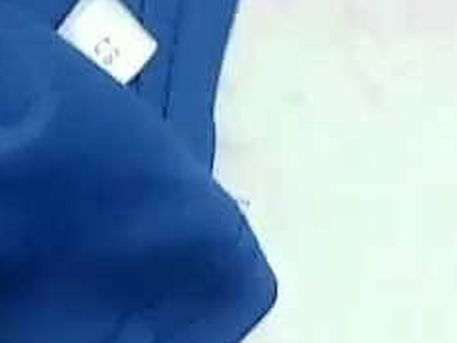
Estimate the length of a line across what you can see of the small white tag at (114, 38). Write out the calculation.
True span ≈ 1.7 cm
Opposite edges: (76, 5), (145, 64)
Apparent span = sqrt((145 - 76)^2 + (64 - 5)^2) = 91 px
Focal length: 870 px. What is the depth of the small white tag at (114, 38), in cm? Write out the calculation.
Depth = focal length * true span / apparent span = 870 * 1.7 / 91 = 16.3 cm
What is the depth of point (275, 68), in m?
0.175
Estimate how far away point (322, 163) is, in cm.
18.2
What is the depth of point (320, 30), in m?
0.172
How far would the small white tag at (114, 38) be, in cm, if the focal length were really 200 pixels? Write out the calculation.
Depth = focal length * true span / apparent span = 200 * 1.7 / 91 = 3.7 cm
